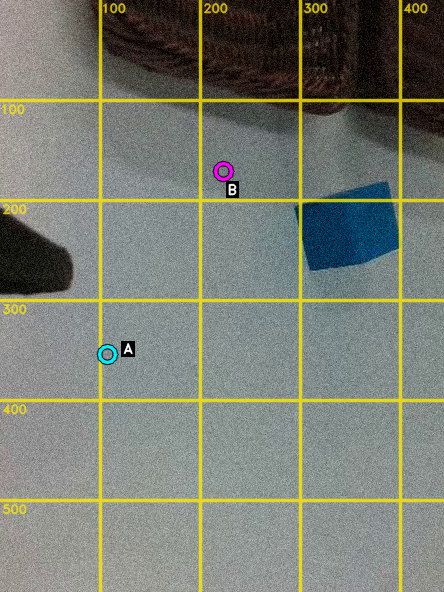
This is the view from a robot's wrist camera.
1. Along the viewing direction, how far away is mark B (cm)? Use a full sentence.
Mark B appears at a camera distance of 51.1 cm.
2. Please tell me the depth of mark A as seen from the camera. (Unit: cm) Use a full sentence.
Relative to the camera, mark A sits at a depth of 44.3 cm.
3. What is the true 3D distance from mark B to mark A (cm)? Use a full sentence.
From mark B to mark A it is 15.2 cm.
